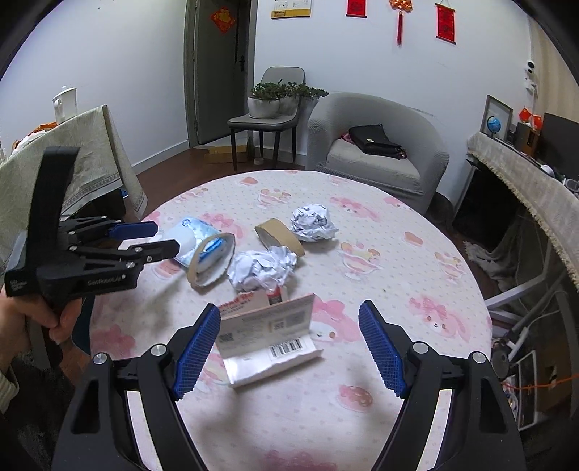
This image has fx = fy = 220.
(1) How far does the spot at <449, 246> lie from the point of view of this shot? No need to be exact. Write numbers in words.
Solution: Twenty-eight centimetres
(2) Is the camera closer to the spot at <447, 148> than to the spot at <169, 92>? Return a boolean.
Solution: True
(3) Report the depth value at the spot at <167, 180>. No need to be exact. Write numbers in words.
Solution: One hundred fifty-three centimetres
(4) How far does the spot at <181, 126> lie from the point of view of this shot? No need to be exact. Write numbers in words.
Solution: One hundred ninety-three centimetres
